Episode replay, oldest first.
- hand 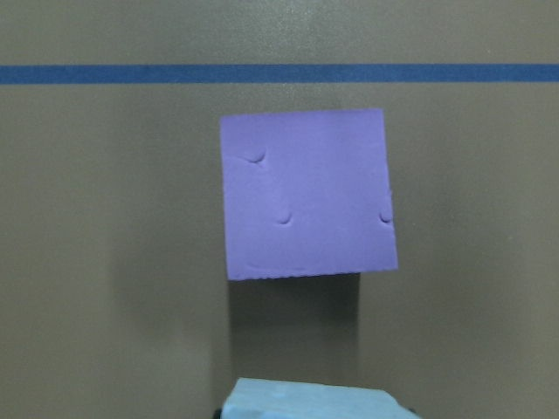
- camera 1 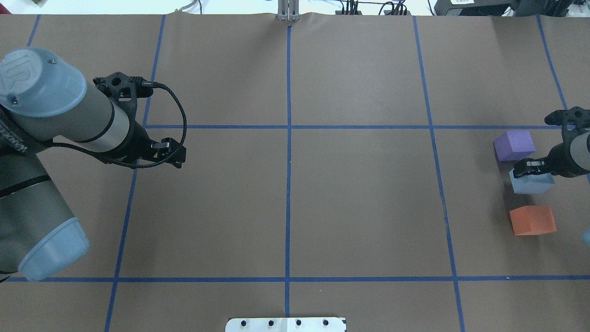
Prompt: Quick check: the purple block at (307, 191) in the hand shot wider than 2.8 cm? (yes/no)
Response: yes

